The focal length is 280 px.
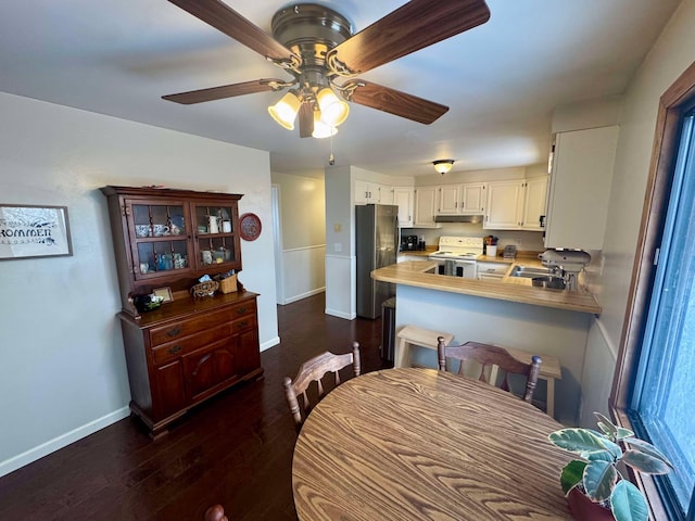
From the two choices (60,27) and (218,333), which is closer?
(60,27)

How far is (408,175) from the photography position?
196 inches

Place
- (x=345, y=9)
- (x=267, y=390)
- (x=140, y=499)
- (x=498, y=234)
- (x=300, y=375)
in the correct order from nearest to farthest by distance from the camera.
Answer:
(x=345, y=9) → (x=300, y=375) → (x=140, y=499) → (x=267, y=390) → (x=498, y=234)

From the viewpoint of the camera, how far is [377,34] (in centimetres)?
82

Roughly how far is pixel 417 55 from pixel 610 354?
5.54ft

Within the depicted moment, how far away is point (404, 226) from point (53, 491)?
194 inches

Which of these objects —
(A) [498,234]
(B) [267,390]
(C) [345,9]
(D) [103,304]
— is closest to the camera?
(C) [345,9]

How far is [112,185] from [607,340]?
3.30 metres

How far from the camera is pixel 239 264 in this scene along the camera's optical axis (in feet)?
8.82

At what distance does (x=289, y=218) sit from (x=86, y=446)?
3623 millimetres

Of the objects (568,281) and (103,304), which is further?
(568,281)

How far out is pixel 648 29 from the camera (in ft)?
3.53

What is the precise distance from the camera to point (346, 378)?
8.91 feet

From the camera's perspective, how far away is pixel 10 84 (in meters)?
1.52

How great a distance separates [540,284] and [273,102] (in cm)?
253

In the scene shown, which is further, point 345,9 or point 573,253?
point 573,253

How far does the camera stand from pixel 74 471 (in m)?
1.77

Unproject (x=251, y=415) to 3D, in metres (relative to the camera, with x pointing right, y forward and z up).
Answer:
(-0.77, 2.24, -1.24)

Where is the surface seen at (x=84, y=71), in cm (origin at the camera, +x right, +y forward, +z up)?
(-131, 140, 95)

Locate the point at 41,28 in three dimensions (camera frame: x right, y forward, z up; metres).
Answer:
(-1.18, 1.08, 0.89)

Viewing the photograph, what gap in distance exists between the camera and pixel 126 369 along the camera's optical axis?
2.23m

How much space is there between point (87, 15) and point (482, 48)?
1.53m

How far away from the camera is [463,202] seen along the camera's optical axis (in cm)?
470
